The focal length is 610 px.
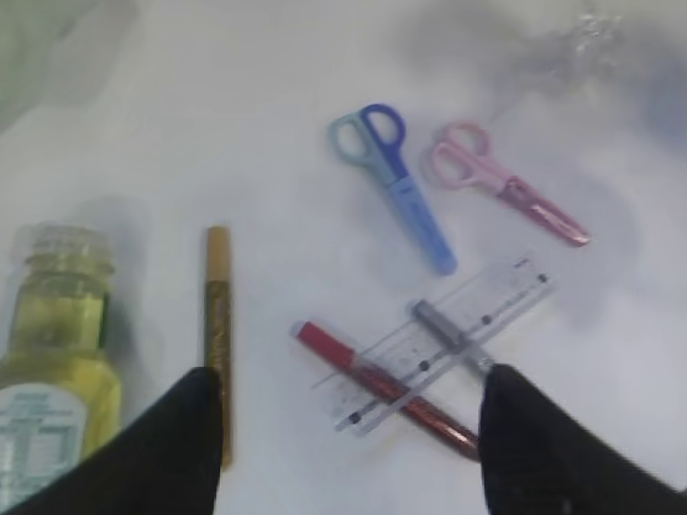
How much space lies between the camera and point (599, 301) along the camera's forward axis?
0.404m

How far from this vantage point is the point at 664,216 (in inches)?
17.13

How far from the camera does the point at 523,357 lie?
38.1 centimetres

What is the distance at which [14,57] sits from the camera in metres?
0.335

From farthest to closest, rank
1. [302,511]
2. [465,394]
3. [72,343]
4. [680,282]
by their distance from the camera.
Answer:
[680,282] > [465,394] > [302,511] > [72,343]

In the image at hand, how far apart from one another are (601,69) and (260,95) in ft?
0.850

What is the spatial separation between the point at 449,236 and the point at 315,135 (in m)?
0.108

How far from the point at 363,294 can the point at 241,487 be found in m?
0.126

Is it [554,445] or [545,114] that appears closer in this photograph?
[554,445]

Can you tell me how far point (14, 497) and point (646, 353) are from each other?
0.366 meters

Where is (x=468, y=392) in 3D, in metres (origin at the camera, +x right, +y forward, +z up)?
(0.075, 0.366, -0.081)

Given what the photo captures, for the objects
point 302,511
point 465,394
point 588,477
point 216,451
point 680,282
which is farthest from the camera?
point 680,282

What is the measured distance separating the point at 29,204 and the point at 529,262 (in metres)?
0.303

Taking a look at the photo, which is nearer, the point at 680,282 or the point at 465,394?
the point at 465,394

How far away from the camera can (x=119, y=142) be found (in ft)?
1.170

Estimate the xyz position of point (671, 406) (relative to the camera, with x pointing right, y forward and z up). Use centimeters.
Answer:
(21.0, 39.6, -9.6)

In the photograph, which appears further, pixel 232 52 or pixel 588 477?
pixel 232 52

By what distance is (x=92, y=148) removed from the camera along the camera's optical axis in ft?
1.154

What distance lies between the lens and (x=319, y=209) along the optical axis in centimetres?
37.5

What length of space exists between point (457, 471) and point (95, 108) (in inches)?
11.76

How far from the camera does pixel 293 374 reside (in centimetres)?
34.5

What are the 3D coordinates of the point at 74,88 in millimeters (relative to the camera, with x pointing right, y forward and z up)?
(-158, 359, 100)

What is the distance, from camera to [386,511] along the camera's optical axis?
1.109 ft
